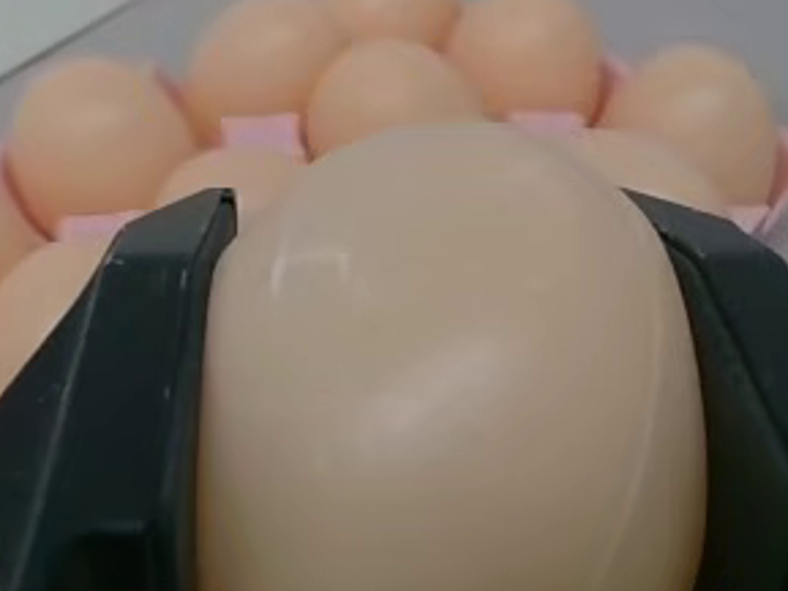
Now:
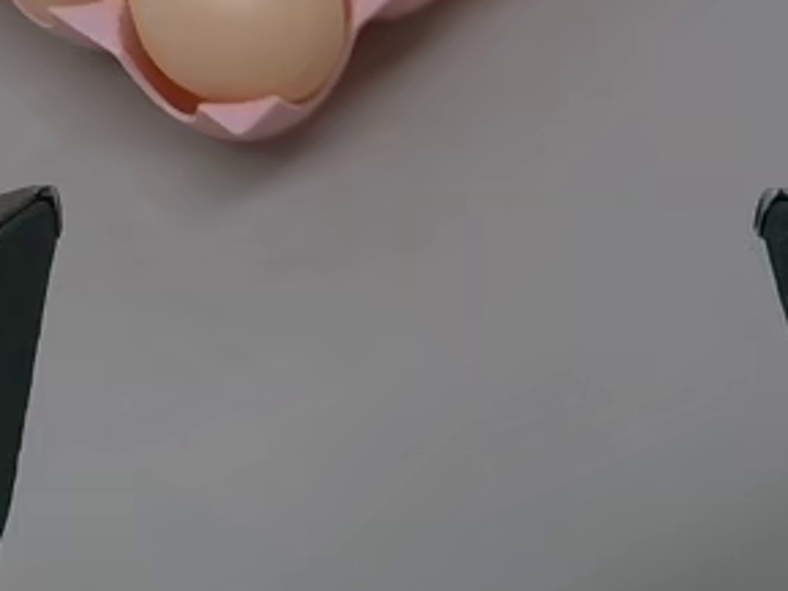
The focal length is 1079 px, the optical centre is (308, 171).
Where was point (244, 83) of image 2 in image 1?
out of view
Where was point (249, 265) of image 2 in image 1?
out of view
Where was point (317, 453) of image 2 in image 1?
out of view
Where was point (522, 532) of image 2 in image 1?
out of view
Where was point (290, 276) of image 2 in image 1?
out of view
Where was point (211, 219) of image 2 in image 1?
out of view
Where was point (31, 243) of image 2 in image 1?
on the gripper
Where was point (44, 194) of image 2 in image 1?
on the gripper
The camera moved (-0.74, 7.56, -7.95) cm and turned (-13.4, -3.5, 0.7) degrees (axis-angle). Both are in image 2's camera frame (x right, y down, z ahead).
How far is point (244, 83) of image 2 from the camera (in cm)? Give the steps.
In image 1: out of view, so can't triangulate
Depth by eye ≈ 21.7 cm
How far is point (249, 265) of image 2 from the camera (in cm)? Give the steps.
In image 1: out of view, so can't triangulate
Depth by eye ≈ 21.6 cm
